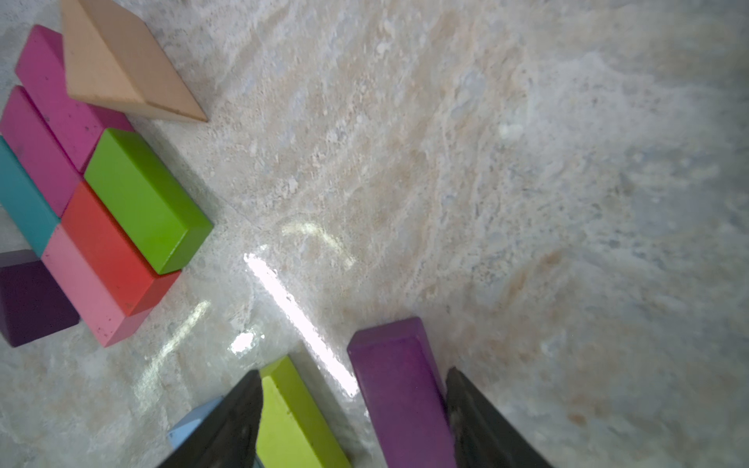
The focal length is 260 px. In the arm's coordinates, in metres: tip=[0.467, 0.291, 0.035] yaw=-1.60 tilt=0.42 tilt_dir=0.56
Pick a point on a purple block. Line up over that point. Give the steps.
Purple block: at (402, 397)
Spot straight below the gripper: (361, 378)
Offset right in the image ≈ 0.014 m
Offset up in the image ≈ -0.005 m
Image right, in the arm's axes = (cos(yaw), sin(yaw)) = (cos(-1.60), sin(-1.60)) = (-0.029, -1.000)
Image up, in the arm's axes = (-sin(yaw), cos(yaw)) = (1.000, -0.029)
Move = offset right × image right + offset up × image up = 0.014 × (-0.029, -1.000) + (-0.005) × (1.000, -0.029) = (-0.005, -0.014) m
Goal = tip + move = (0.467, 0.291) + (-0.005, -0.014) = (0.462, 0.277) m
Length of the move = √((-0.005)² + (-0.014)²) = 0.015 m
Lined up to begin with (within 0.02 m)? 0.015 < 0.02, so yes
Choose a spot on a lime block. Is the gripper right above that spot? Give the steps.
Lime block: at (291, 413)
Spot straight below the gripper: (361, 378)
Offset right in the image ≈ -0.031 m
Offset up in the image ≈ -0.023 m
Image right, in the arm's axes = (cos(yaw), sin(yaw)) = (cos(-1.60), sin(-1.60)) = (-0.029, -1.000)
Image up, in the arm's axes = (-sin(yaw), cos(yaw)) = (1.000, -0.029)
Move = offset right × image right + offset up × image up = -0.031 × (-0.029, -1.000) + (-0.023) × (1.000, -0.029) = (-0.022, 0.032) m
Goal = tip + move = (0.467, 0.291) + (-0.022, 0.032) = (0.445, 0.323) m
Length of the move = √((-0.022)² + 0.032²) = 0.039 m
Lined up (within 0.02 m)? 0.039 ≥ 0.02, so no
